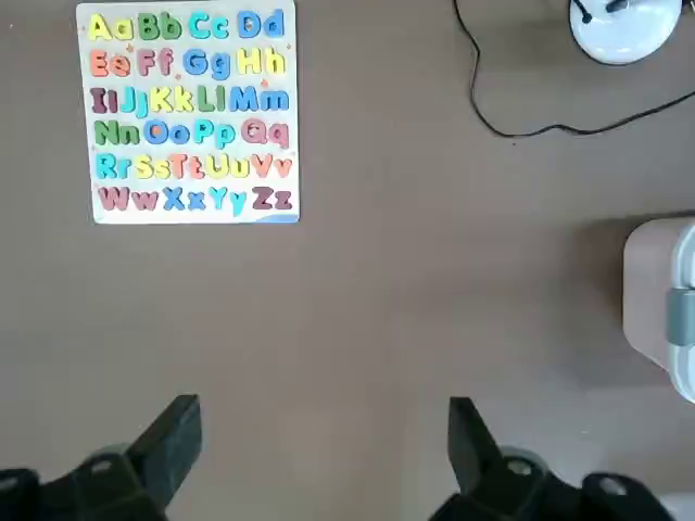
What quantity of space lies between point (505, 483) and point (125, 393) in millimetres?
696

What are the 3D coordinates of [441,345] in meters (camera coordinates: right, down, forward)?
(0.137, 0.118, 0.629)

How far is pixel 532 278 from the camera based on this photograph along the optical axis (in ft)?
2.006

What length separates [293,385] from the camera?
0.644m

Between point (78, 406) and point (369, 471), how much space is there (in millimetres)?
469

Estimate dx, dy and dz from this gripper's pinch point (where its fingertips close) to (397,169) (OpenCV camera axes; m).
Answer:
(0.077, -0.187, 0.437)

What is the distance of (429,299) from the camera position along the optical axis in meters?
0.619

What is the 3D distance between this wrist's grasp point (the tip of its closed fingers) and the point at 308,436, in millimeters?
547

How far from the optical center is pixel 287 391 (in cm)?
64.5

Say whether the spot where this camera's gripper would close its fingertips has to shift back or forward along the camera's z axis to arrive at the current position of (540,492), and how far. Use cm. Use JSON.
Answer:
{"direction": "back", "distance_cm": 6.8}

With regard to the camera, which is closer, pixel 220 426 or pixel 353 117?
pixel 353 117

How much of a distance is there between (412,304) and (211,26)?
1.564 ft

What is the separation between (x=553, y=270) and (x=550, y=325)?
0.267ft

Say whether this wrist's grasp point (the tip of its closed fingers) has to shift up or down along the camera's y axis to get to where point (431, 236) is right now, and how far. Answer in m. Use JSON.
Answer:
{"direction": "up", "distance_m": 0.094}

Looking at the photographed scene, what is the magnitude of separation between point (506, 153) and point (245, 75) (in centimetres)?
37.6

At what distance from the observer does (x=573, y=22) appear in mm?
553

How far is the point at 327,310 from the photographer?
0.625m

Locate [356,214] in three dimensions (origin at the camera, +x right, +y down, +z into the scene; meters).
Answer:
(0.011, -0.075, 0.603)

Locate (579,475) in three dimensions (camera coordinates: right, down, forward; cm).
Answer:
(36.1, 32.9, 65.5)

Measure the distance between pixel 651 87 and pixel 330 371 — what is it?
1.971ft

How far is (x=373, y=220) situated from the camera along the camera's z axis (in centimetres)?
60.4

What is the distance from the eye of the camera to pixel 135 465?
0.346 feet

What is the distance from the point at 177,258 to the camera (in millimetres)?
618

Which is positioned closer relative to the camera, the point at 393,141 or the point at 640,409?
the point at 393,141
